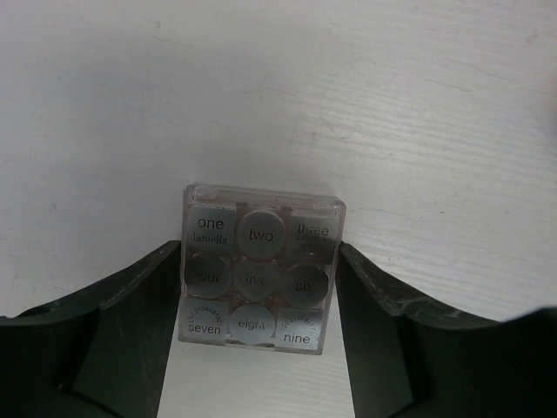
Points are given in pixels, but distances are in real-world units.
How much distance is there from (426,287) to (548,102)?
91 mm

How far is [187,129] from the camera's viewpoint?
0.452ft

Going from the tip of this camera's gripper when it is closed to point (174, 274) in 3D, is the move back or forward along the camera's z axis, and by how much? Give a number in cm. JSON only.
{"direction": "back", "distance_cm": 1.9}

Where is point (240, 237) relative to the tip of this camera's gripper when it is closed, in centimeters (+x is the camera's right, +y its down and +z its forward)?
(-0.7, -0.7, -1.3)

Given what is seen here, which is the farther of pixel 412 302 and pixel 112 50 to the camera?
pixel 112 50

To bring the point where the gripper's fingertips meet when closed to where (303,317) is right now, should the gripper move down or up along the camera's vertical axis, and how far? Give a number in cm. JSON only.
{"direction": "down", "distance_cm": 2.8}

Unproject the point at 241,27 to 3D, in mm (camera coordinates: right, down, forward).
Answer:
(-11, -70, 128)

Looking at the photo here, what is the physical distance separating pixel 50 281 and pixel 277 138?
0.122m

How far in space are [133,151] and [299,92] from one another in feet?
0.234

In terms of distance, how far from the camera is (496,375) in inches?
1.79

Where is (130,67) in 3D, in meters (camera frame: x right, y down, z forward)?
(-0.055, -0.056, 0.132)

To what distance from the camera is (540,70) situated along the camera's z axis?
0.133 m

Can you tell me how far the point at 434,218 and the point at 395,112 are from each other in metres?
0.049

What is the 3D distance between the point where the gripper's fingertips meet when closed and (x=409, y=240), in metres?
0.066

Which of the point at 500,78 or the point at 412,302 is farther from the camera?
the point at 500,78

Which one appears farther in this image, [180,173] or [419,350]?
[180,173]

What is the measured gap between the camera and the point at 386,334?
7.9cm

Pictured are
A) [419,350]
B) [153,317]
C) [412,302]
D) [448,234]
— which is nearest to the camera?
[419,350]

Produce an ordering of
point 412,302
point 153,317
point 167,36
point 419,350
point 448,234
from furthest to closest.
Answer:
point 448,234 → point 167,36 → point 153,317 → point 412,302 → point 419,350

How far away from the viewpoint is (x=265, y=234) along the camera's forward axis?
13.6 centimetres

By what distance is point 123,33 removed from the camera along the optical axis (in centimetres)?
12.9

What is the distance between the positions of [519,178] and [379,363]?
0.365 feet

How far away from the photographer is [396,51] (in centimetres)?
13.1

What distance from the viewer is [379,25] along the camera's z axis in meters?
0.128

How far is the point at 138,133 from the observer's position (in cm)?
13.8

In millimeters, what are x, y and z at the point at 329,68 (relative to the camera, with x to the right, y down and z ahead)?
(22, -56, 132)
